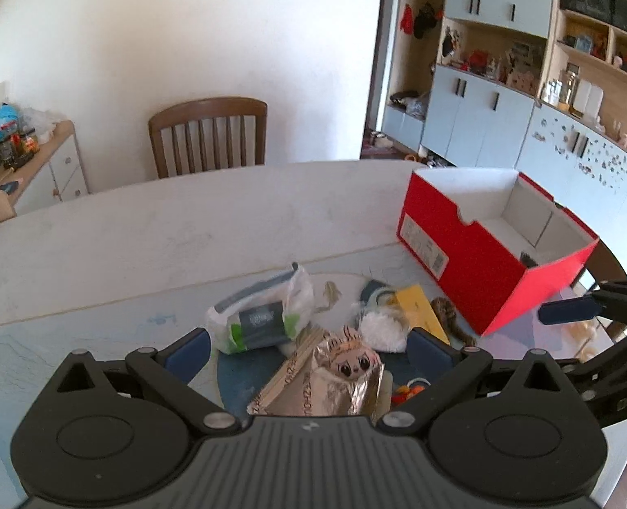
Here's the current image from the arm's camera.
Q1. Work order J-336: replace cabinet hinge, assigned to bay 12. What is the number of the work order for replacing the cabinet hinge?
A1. The work order number is J-336.

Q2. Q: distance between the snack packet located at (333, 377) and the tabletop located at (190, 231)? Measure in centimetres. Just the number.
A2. 30.9

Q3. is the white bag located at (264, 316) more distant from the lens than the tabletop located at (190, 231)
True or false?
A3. false

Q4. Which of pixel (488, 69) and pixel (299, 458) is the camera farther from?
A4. pixel (488, 69)

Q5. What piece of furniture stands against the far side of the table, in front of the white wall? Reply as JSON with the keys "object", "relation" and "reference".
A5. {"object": "wooden chair", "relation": "next to", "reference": "table"}

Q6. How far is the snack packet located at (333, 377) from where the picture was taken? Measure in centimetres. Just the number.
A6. 21.4

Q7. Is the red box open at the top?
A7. Yes, it's open.

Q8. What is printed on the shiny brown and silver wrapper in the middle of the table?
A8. It has a cartoon-like face with big dark eyes.

